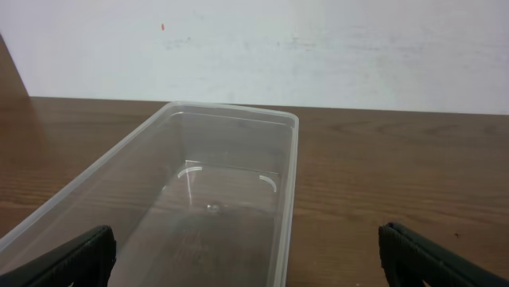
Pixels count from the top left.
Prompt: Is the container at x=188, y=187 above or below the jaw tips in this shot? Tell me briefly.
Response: In the shot, the container at x=188, y=187 is above the jaw tips.

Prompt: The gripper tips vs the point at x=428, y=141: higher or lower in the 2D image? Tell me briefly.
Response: In the 2D image, the gripper tips appear lower than the point at x=428, y=141.

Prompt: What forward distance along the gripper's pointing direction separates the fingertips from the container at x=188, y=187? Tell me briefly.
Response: Roughly 229 millimeters ahead of the tips.

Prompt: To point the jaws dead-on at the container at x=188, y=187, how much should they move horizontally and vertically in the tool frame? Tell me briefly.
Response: It's 96 millimeters left and 143 millimeters down.

